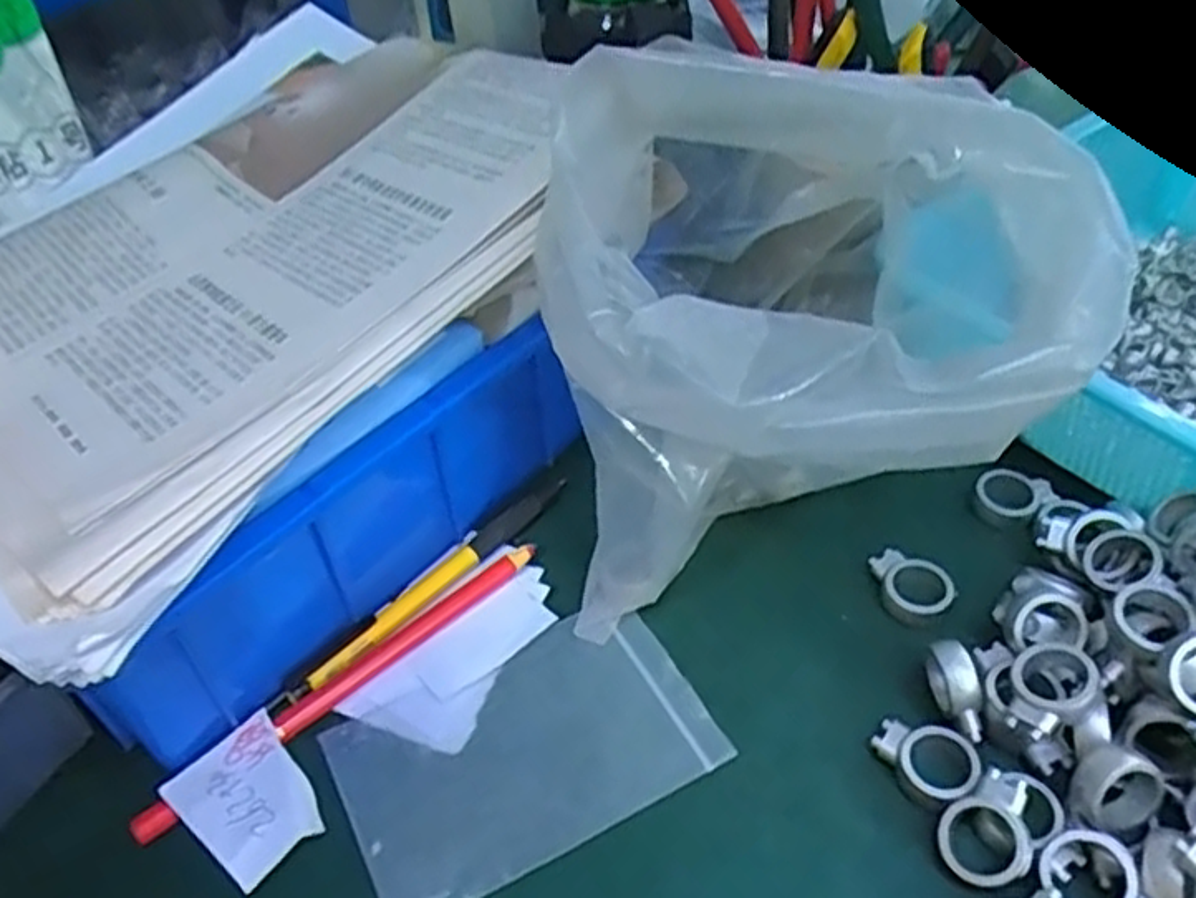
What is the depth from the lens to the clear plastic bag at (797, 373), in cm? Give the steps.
Opposite edges: (534, 256), (1137, 256)
Real size parallel to the image plane: about 21.5 cm
Size in the image = 1137 - 534 = 603 px
Focal length: about 950 px
Distance = focal length * real size / size in the image = 950 * 21.5 / 603 = 33.9 cm
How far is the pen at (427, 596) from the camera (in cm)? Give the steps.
Opposite edges: (271, 714), (562, 477)
Real size parallel to the image plane: about 14.8 cm
Size in the image = sqrt((562 - 271)^2 + (714 - 477)^2) = 375 px
Distance = focal length * real size / size in the image = 950 * 14.8 / 375 = 37.5 cm
